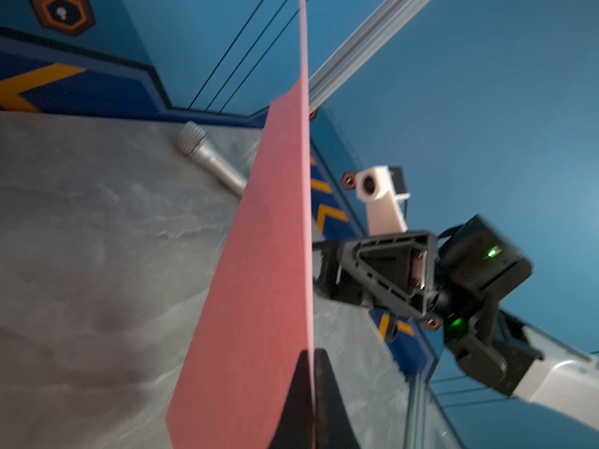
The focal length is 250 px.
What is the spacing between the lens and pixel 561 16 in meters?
0.395

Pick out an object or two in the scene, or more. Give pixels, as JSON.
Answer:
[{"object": "upright pink sheet", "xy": [259, 272]}]

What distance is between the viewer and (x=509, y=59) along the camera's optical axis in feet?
1.442

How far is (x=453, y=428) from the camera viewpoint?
66.3 centimetres

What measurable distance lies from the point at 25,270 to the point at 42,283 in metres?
0.016

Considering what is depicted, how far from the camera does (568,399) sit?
22.9 centimetres

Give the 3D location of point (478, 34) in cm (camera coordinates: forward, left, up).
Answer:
(45.2, -34.2, 34.0)

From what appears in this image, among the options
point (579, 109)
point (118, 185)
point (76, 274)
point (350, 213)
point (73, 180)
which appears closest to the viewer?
point (76, 274)

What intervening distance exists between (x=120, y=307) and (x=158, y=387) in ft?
0.272

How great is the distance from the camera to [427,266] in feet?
0.645

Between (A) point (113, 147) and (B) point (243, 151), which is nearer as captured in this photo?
(A) point (113, 147)

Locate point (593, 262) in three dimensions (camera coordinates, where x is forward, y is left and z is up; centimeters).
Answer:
(44.9, -56.6, -6.8)

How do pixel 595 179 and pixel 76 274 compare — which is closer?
pixel 76 274

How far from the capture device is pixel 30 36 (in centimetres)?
24.4

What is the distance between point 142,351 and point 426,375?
0.688 metres

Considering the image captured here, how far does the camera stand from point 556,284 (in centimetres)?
48.4

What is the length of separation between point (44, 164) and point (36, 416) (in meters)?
0.213

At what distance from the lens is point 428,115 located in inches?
20.59
